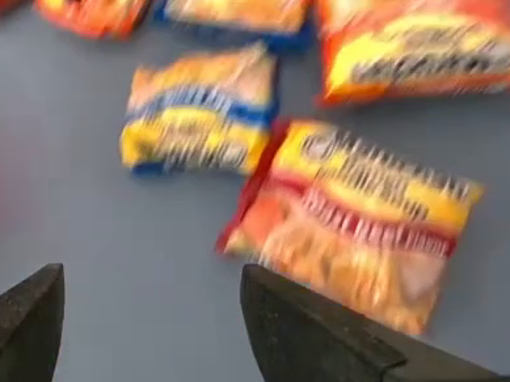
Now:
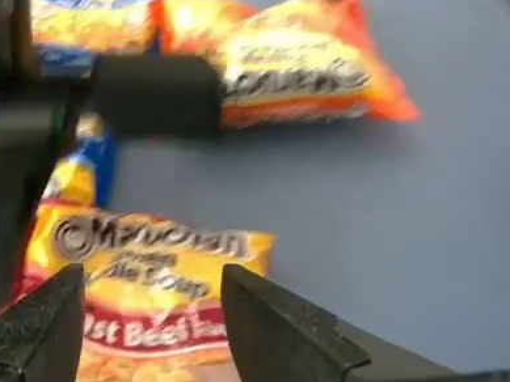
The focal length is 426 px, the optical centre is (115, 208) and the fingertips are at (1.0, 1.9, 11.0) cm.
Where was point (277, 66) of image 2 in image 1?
[434, 50]
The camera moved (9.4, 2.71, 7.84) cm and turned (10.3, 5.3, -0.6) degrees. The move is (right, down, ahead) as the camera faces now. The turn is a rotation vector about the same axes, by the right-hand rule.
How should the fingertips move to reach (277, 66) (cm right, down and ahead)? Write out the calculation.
In image 1: (434, 50)
Lens distortion: small
Without the rotation = (434, 50) rotated by (-10.3, -5.3, 0.6) degrees = (365, 142)
Disparity in x = 365 - 277 = 88 px
Pixels from centre = 365 - 115 = 250 px
Depth = (focal length * move right - pixels from centre * move ahead) / disparity = (426 * 9.4 - 250 * 7.84) / 88 = (4004.4 - 1960) / 88 = 2044.4 / 88 = 23.2 cm
Right of the camera = (x - centre x) * depth / focal length = (277 - 115) * 23.2 / 426 = 8.8 cm
Down from the camera = (y - centre y) * depth / focal length = (66 - 208) * 23.2 / 426 = -7.7 cm
From the fingertips = (right, down, depth) - fingertips = (8.8, -7.7, 23.2) - (1.0, 1.9, 11.0) = (7.8, -9.6, 12.2) cm
Between the fingers? no
